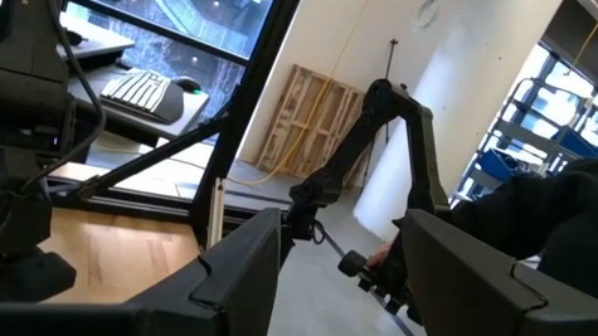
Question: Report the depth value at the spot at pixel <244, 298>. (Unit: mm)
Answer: roughly 69 mm

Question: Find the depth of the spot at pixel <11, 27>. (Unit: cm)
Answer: roughly 39.3 cm

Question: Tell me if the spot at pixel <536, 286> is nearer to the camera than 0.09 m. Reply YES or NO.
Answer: YES

